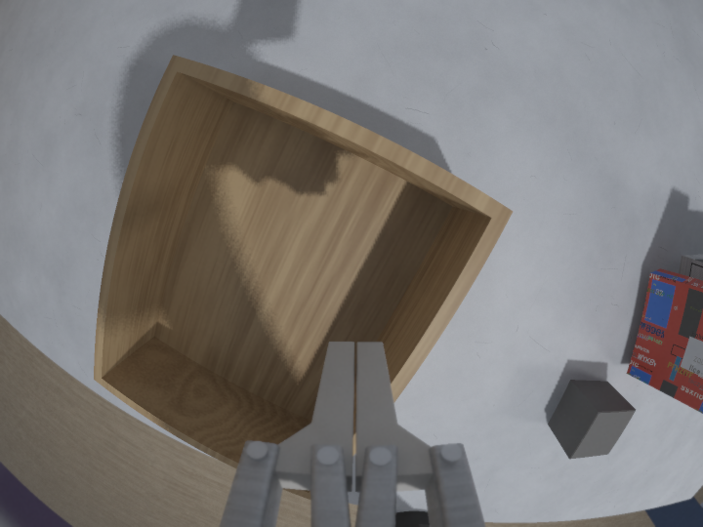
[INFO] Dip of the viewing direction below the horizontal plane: 76 degrees
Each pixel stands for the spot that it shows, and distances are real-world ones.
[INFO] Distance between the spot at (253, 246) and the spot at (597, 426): 27.6 centimetres
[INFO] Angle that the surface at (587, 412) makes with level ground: 90 degrees
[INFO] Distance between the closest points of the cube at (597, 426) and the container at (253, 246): 15.8 centimetres
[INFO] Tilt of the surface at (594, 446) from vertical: 90 degrees
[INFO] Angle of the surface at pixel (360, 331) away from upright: 90 degrees
